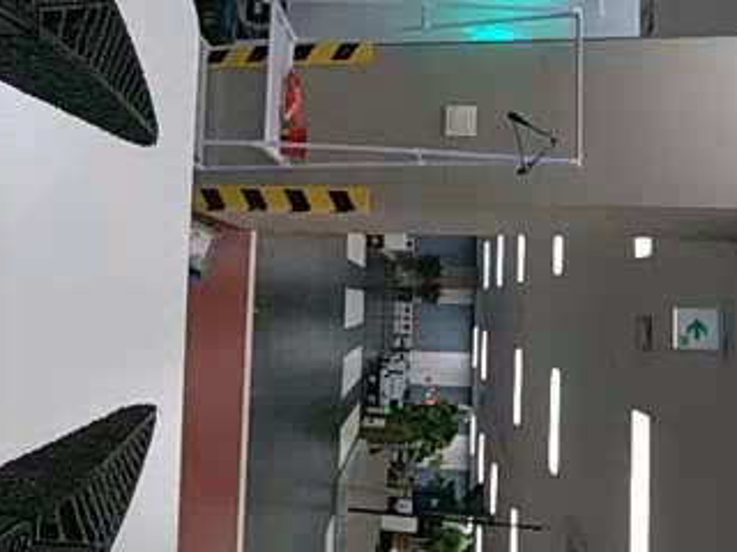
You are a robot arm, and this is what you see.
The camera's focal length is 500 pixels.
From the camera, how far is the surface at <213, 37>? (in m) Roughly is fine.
Close to 2.16 m.

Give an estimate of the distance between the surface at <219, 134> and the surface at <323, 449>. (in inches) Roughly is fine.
Somewhere around 159 in.

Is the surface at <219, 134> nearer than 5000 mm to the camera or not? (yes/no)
yes

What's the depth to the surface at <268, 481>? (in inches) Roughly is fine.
Maybe 137 in.

